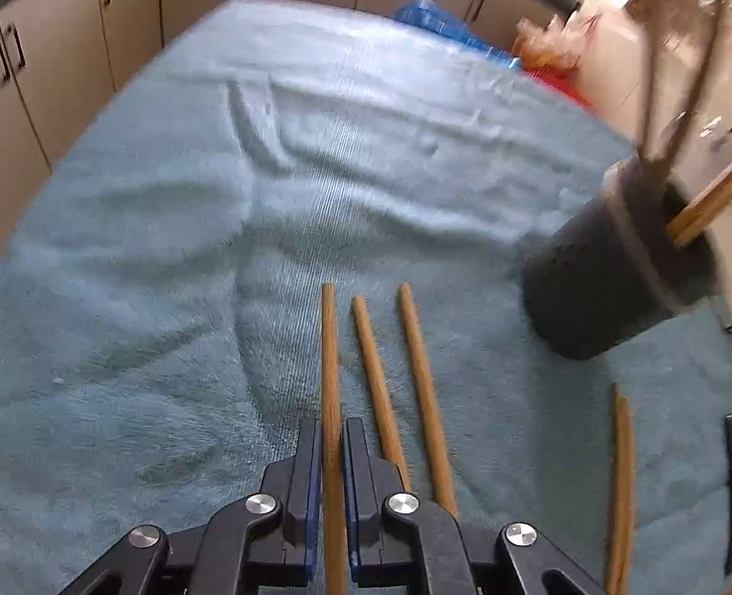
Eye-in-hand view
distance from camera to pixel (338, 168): 21.7 cm
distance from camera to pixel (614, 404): 19.2 cm
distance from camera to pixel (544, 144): 31.6 cm
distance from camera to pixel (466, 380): 17.2 cm
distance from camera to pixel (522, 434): 16.7 cm
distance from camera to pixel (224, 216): 18.0 cm
